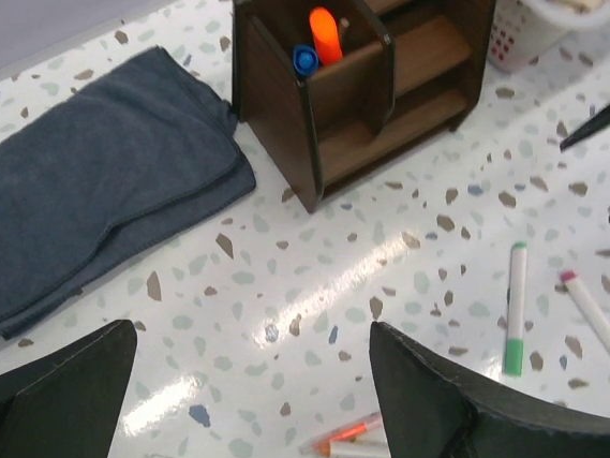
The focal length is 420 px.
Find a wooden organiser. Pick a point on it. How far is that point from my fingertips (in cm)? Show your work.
Where the fingertips would meet: pixel (250, 330), depth: about 14.8 cm
Wooden organiser: pixel (337, 122), depth: about 37.3 cm
Ahead = object depth - fingertip depth = 37.3 - 14.8 = 22.5 cm
Right of the fingertips: about 6.5 cm
Down from the fingertips: about -14.8 cm
Total distance = sqrt(ahead^2 + right^2 + down^2) = sqrt(22.5^2 + 6.5^2 + (-14.8)^2) = 27.7 cm
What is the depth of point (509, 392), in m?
0.087
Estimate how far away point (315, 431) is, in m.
0.340
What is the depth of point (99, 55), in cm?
44.9
